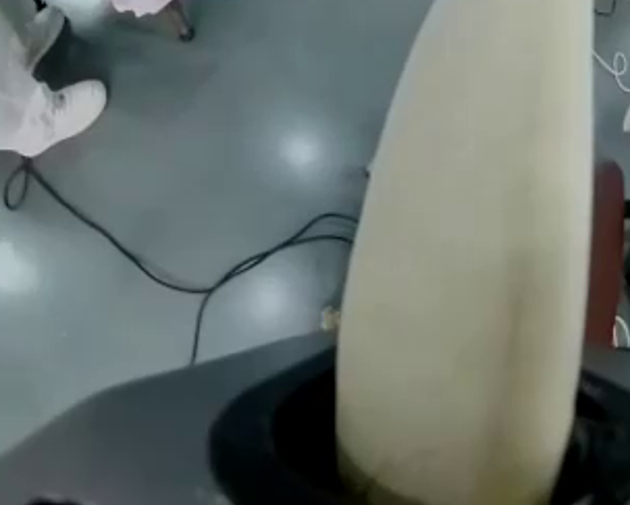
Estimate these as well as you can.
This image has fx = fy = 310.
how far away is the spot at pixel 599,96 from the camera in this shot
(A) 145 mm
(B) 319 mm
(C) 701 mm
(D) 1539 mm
C
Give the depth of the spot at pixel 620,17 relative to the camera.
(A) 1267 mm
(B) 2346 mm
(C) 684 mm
C
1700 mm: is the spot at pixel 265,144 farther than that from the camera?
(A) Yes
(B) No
B
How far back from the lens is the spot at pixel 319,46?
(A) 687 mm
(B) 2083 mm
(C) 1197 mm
A
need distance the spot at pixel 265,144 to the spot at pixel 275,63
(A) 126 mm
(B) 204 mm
B
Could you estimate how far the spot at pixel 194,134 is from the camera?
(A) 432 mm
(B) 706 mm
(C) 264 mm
B
